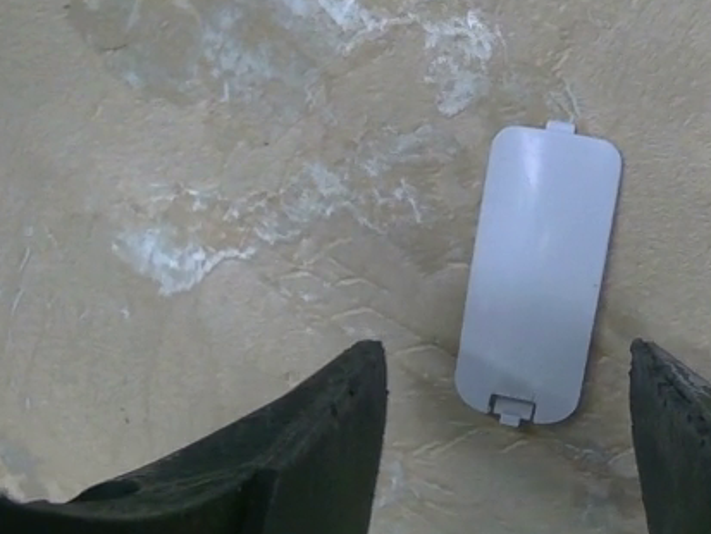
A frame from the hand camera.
How far do you reckon pixel [147, 417] is from the thin white rounded plastic cover seen at [539, 260]? Round it.
=> ~10 cm
How far off is the thin white rounded plastic cover seen at [539, 260] from whoever took this picture? Round it.
=> ~15 cm
distance pixel [57, 119] and pixel [228, 166]
Round it.
=> ~4 cm
